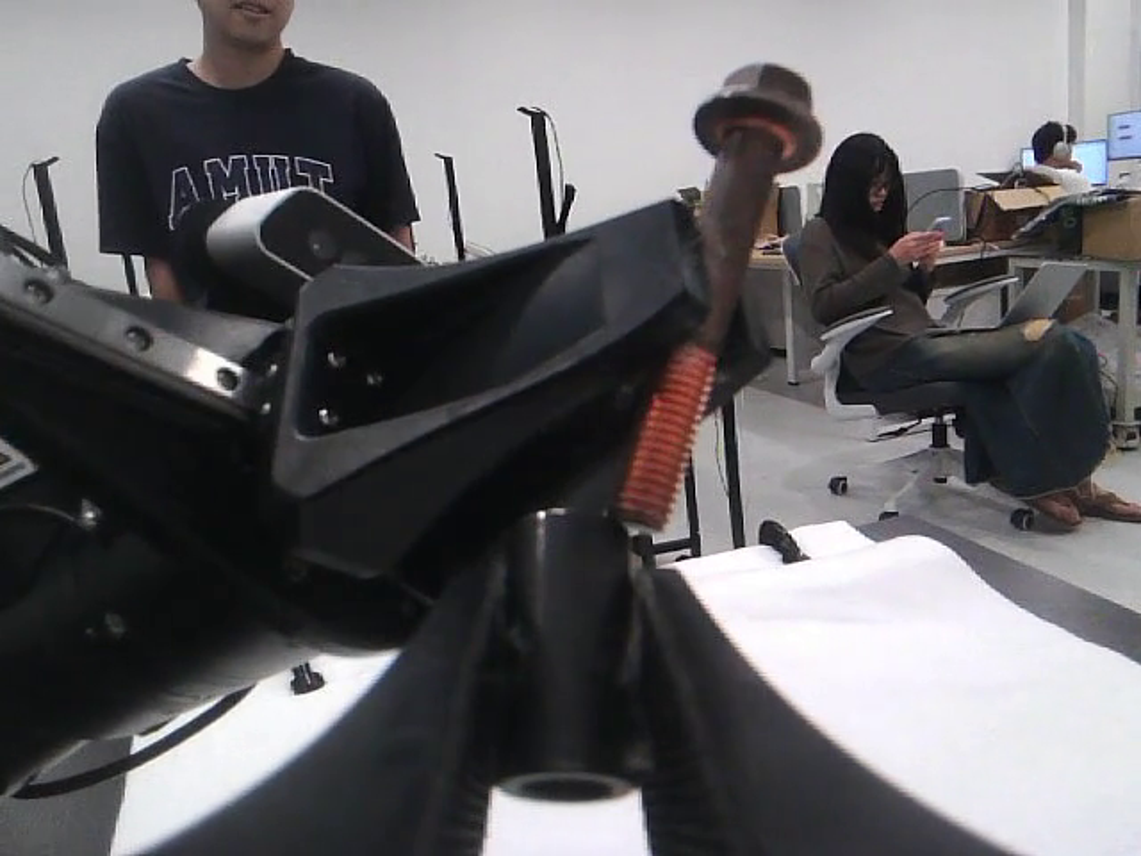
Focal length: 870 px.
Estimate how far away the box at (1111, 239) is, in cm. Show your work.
True size ≈ 19.6 cm
Edges: (1111, 204), (1111, 259)
Size in the image = 259 − 204 = 55 px
Depth = focal length × true size / size in the image = 870 × 19.6 / 55 = 310.0 cm
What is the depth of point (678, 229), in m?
0.13
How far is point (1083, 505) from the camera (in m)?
2.68
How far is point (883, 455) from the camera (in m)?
3.44
